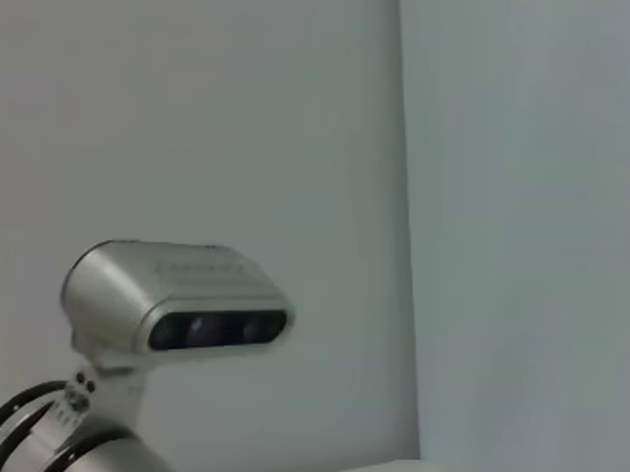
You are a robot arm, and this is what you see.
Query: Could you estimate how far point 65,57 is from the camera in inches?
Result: roughly 29.9 inches
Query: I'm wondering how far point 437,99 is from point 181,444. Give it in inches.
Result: roughly 13.0 inches
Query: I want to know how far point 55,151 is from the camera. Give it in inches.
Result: roughly 30.0 inches
